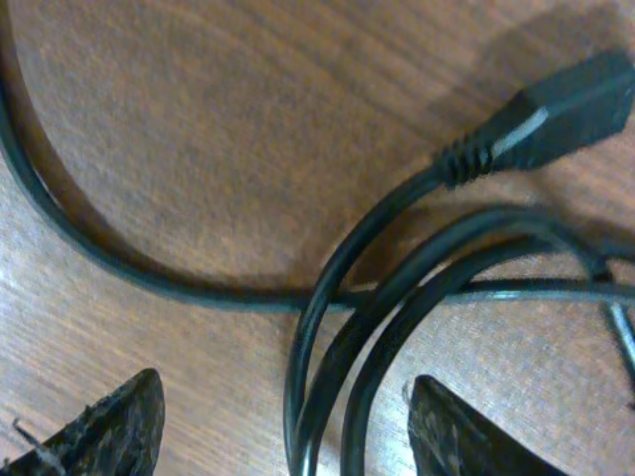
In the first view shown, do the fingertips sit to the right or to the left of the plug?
left
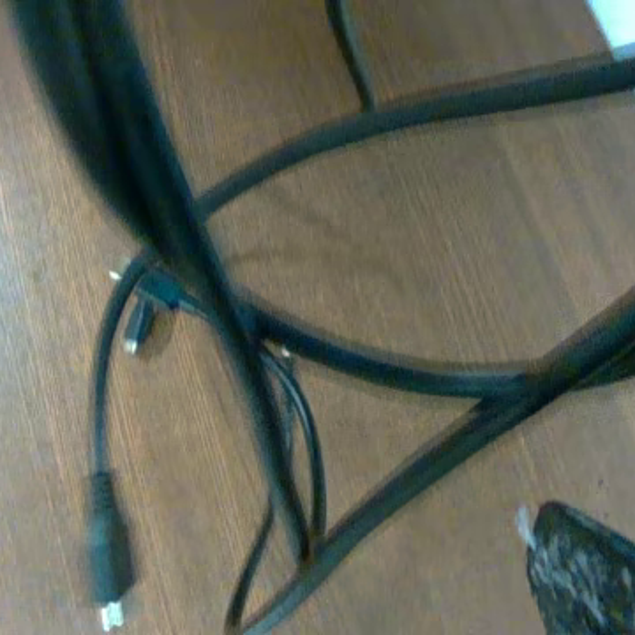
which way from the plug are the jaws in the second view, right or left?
right
